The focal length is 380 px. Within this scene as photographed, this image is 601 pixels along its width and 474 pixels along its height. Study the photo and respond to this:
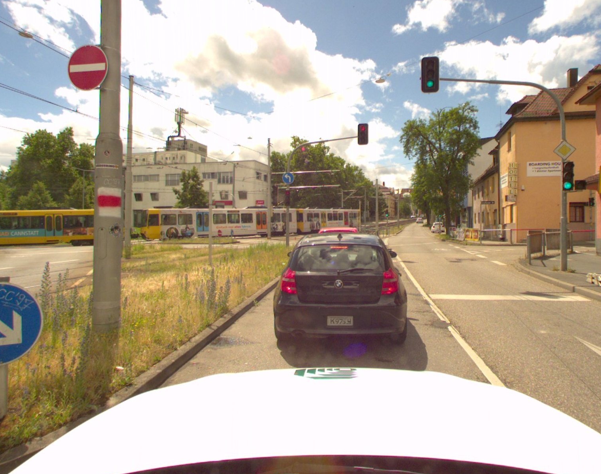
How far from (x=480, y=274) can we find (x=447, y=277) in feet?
3.96

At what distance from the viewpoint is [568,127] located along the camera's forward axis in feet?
80.3

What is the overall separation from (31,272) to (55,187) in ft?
211

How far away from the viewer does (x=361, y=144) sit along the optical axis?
1833 cm

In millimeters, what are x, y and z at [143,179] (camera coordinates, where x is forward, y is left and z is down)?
(76773, 30660, -11275)

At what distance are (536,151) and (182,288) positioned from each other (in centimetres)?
2600

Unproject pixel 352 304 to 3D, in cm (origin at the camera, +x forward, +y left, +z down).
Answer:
(437, -60, 75)

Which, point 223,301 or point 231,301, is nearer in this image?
point 223,301

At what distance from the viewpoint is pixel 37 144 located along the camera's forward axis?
6992cm

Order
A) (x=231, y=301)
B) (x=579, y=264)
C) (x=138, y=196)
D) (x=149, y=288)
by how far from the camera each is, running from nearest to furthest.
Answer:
(x=231, y=301)
(x=149, y=288)
(x=579, y=264)
(x=138, y=196)

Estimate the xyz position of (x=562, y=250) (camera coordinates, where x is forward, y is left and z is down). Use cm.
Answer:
(1896, -1345, 69)

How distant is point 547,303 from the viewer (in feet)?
23.0

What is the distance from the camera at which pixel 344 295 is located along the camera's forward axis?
14.5 feet

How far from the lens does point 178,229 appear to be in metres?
40.4

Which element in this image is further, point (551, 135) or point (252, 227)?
point (252, 227)

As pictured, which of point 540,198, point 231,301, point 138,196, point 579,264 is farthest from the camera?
point 138,196

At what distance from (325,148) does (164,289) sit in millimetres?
72739

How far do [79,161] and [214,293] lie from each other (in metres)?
78.9

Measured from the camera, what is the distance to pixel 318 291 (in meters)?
4.62

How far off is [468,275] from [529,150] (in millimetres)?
19058

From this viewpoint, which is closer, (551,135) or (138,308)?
(138,308)

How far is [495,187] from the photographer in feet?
106

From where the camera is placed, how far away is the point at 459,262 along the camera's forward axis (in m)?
14.9
